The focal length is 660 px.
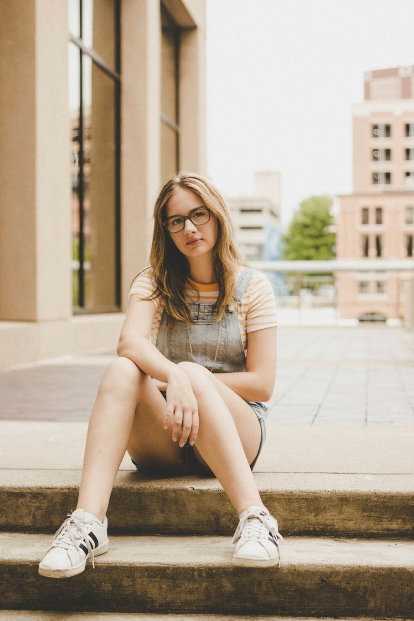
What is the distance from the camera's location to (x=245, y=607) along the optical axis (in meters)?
2.32

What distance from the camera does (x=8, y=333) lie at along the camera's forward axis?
6.84 meters

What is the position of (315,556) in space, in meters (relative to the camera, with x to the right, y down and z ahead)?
(0.39, 0.89, 2.37)

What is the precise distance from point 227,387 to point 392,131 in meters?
71.6

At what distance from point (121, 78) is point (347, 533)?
10.1m

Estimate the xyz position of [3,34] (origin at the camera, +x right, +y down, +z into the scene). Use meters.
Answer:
(-2.24, -3.04, 7.28)

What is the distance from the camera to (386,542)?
2.55 metres

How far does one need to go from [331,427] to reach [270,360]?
1.27 m

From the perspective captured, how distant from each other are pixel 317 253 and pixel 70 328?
61693 mm

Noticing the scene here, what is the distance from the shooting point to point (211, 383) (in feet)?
8.25

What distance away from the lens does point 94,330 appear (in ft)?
30.5

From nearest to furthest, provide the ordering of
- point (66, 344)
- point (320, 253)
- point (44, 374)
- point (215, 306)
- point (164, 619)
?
point (164, 619), point (215, 306), point (44, 374), point (66, 344), point (320, 253)

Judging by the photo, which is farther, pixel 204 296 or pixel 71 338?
pixel 71 338

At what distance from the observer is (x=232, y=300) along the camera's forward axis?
2768mm

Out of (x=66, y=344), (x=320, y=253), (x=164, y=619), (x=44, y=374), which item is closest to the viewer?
(x=164, y=619)

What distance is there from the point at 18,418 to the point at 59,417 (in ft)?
0.84

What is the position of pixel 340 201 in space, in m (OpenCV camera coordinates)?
(13.26, -10.87, 65.75)

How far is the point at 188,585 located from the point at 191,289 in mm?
1190

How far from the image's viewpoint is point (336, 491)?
2574mm

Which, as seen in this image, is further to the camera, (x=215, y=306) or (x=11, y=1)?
(x=11, y=1)

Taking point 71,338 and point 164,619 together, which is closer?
point 164,619

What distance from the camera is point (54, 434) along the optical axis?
3619 millimetres

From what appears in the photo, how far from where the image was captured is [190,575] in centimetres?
232
